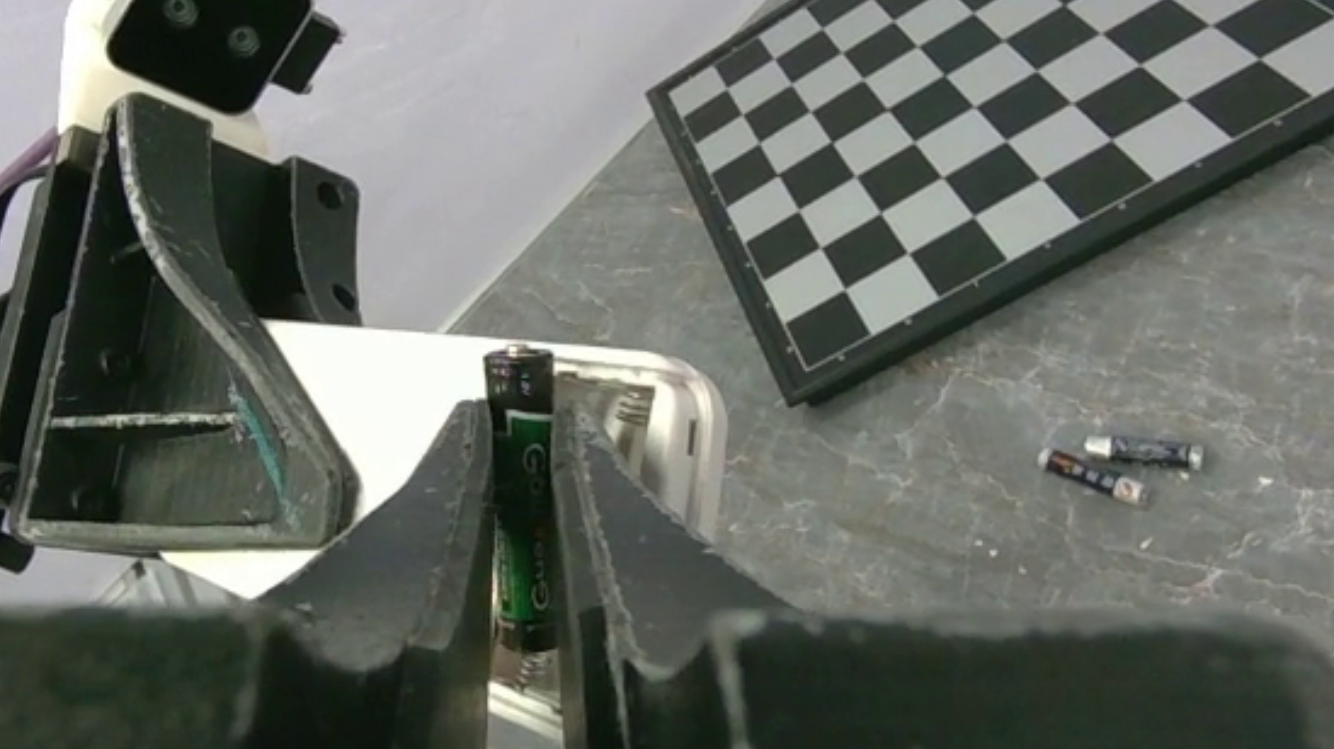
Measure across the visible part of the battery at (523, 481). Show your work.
True size ≈ 4.1 cm
Edge pixels: (517, 345), (532, 652)
Size in the image = √((532 - 517)² + (652 - 345)²) = 307 px
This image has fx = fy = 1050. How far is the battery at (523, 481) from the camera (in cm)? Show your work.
Depth = focal length · true size / size in the image = 1050 · 4.1 / 307 = 14.0 cm
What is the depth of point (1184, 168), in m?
0.467
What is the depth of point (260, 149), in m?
0.278
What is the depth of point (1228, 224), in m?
0.460
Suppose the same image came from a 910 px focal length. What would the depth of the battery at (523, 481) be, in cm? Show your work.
Depth = focal length · true size / size in the image = 910 · 4.1 / 307 = 12.2 cm
